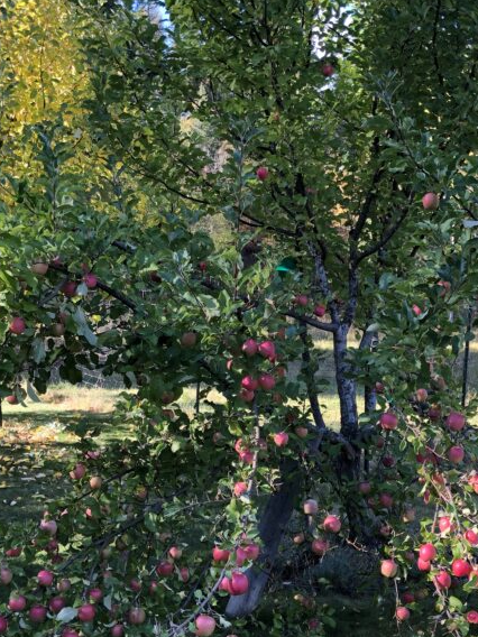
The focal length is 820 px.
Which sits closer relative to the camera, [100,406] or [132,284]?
[132,284]

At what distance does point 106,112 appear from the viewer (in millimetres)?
4404

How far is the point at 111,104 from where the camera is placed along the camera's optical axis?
4900 millimetres

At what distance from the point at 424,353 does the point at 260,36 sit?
217 cm

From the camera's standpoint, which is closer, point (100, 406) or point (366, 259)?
point (366, 259)

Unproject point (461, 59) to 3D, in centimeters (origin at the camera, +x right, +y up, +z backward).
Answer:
(110, 126, -409)

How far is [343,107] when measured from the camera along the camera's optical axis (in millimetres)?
4559

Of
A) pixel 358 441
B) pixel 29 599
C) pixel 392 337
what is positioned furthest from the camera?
pixel 358 441

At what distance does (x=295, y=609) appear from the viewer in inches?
146

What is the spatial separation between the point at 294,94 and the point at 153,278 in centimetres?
176

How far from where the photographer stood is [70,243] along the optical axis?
8.48ft

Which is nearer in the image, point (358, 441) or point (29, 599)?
point (29, 599)

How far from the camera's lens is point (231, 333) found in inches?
111

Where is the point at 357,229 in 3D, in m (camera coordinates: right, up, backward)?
(0.68, 0.51, -4.73)

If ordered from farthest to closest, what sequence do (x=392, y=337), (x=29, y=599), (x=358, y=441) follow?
(x=358, y=441), (x=29, y=599), (x=392, y=337)

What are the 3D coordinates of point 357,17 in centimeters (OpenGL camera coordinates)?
(65, 163, -457)

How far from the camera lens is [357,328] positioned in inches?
184

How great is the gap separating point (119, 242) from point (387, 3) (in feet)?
6.87

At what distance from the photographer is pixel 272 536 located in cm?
417

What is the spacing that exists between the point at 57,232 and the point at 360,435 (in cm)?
211

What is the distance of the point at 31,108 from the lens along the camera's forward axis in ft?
26.7

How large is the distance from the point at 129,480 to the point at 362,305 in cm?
184

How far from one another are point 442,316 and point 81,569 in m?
1.79
